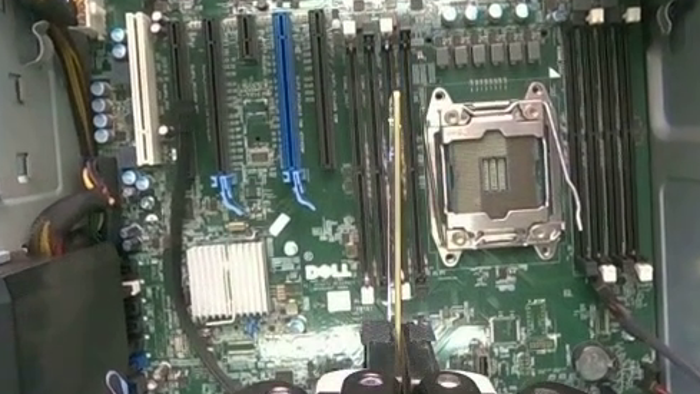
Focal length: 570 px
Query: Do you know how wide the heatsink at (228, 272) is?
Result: 1.8 in
